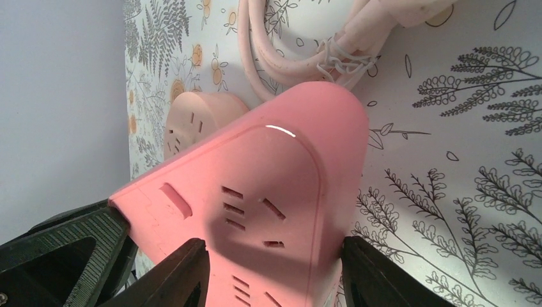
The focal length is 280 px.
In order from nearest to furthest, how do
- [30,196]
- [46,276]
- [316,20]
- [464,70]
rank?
[464,70], [316,20], [46,276], [30,196]

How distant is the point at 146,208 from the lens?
0.373ft

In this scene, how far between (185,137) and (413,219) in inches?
5.79

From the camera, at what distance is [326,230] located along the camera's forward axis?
70 millimetres

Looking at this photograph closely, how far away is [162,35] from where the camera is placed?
285 millimetres

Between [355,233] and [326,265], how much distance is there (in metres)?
0.051

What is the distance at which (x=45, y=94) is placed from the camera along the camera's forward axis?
39.5 cm

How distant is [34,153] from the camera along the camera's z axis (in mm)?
402

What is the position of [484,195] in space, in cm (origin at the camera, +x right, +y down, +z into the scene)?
(6.8, 1.3, 8.7)

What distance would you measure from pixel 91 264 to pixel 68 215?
0.048 m

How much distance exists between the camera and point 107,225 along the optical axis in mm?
135

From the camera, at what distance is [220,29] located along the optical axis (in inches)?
7.73

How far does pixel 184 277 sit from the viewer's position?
0.072m

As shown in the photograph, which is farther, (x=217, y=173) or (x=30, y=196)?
(x=30, y=196)

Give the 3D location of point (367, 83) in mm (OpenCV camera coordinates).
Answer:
(40, -30, 114)

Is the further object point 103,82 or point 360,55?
point 103,82

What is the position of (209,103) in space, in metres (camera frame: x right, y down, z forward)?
(-0.038, -0.031, 0.164)

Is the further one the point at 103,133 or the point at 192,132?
the point at 103,133

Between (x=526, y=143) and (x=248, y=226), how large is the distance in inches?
3.29

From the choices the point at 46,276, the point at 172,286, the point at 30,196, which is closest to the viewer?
the point at 172,286

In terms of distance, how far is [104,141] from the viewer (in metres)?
0.453

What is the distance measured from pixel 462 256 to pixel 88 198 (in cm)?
52.4

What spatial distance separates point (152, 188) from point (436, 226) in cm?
10.6
